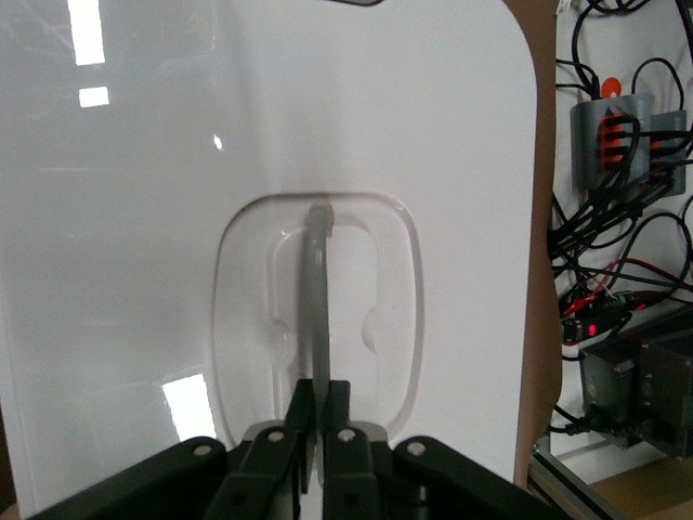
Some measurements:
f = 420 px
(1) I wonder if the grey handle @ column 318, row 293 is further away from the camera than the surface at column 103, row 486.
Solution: Yes.
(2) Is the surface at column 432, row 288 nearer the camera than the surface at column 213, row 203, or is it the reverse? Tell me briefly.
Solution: The surface at column 213, row 203 is closest.
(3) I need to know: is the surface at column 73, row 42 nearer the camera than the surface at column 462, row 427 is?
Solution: Yes.
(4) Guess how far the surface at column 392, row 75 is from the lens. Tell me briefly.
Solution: 20.2 cm.
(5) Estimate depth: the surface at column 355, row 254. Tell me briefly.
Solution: Roughly 21.1 cm.
